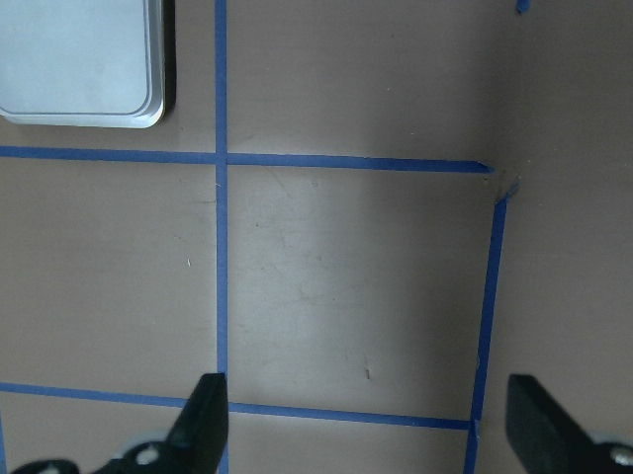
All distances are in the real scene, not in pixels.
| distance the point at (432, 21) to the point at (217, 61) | 18 cm |
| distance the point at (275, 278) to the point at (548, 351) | 25 cm |
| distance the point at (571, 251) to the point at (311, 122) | 25 cm |
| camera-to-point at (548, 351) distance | 41 cm |
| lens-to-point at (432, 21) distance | 37 cm |
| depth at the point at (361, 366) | 42 cm |
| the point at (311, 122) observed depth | 39 cm |
